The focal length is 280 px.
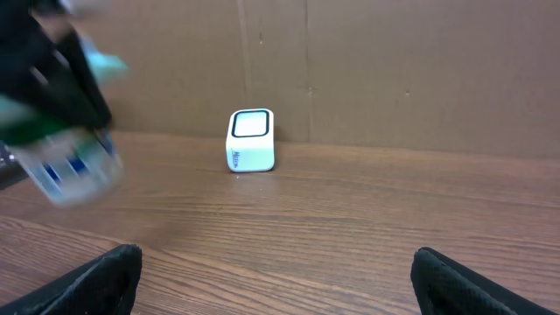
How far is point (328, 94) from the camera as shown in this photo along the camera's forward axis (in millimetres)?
595

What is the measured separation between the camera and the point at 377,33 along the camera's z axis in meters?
0.516

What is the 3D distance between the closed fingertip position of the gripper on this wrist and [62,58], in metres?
0.207

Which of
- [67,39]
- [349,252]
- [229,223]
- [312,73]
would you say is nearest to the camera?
[67,39]

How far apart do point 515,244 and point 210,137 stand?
62.0cm

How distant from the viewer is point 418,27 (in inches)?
19.33

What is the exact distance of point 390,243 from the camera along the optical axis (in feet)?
1.140

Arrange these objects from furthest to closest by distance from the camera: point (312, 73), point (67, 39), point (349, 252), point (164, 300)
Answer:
point (312, 73)
point (349, 252)
point (164, 300)
point (67, 39)

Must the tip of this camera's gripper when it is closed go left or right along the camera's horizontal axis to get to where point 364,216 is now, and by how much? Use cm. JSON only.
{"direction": "right", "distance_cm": 12.2}

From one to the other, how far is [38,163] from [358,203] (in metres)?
0.377

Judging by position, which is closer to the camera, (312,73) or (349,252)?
(349,252)

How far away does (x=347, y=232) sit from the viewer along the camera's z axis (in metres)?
0.373

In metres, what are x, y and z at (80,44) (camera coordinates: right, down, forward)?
(-0.143, -0.082, 0.205)

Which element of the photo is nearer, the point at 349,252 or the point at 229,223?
the point at 349,252

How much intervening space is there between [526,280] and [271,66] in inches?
20.71

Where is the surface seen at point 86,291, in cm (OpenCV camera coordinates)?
(-4.7, 3.3, 6.9)

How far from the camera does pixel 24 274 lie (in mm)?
346

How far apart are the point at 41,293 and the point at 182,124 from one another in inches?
29.04

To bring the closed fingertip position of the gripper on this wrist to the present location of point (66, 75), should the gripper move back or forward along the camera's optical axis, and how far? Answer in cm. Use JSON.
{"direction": "forward", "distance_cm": 10.3}

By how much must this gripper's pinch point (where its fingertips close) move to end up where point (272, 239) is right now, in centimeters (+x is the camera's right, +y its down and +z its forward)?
(-0.6, 7.3, 27.6)

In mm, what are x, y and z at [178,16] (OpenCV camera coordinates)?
(-220, -314, 630)

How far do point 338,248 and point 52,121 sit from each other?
12.23 inches

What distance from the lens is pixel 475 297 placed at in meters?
0.066

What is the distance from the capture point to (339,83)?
0.577 m

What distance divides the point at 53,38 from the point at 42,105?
0.153 feet

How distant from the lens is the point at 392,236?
35.8cm

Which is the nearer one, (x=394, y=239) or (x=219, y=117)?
(x=394, y=239)
